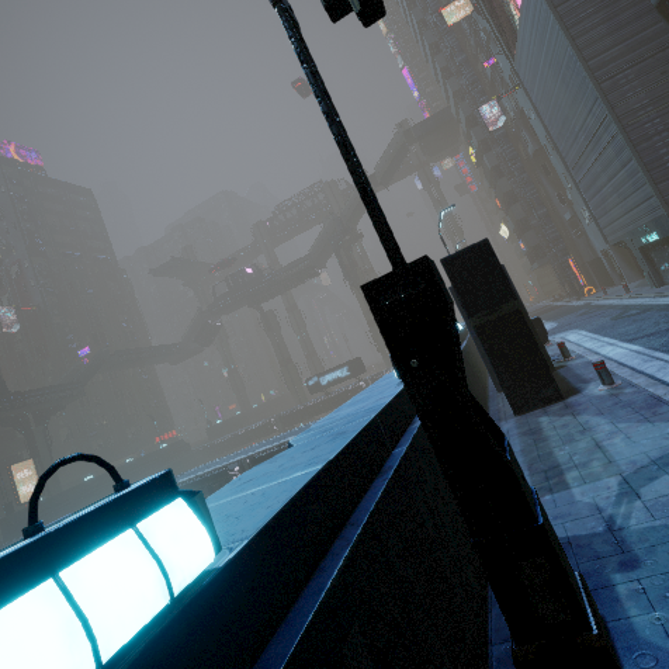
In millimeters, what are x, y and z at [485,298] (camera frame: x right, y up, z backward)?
(3212, 794, -9539)

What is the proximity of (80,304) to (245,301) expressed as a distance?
24.6m

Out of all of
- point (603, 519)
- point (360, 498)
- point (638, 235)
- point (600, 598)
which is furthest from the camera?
point (638, 235)

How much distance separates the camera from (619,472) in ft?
18.9

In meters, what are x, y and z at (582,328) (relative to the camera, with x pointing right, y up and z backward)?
(10.78, 0.35, -19.62)

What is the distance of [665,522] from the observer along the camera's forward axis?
14.6 ft

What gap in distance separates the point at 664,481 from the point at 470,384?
5845 millimetres

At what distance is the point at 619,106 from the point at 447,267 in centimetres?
1398

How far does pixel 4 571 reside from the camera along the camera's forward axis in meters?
1.17

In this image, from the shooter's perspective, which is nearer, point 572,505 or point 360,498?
point 360,498

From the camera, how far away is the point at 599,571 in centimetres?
419

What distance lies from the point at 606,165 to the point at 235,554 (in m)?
24.4

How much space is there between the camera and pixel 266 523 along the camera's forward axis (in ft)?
7.09

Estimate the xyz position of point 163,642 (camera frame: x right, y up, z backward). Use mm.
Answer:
(-528, -944, -1485)

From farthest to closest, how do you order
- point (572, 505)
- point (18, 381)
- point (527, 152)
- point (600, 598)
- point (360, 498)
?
point (18, 381) → point (527, 152) → point (572, 505) → point (600, 598) → point (360, 498)

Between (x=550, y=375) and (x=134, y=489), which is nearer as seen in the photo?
(x=134, y=489)

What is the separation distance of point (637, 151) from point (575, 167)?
26.4 ft

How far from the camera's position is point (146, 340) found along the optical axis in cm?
7923

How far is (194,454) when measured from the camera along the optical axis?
206ft

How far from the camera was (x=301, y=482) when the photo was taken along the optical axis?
8.82 feet

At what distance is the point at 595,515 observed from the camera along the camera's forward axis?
5.08 meters

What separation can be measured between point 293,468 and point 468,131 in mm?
53540

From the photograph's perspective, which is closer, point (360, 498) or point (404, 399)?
point (360, 498)
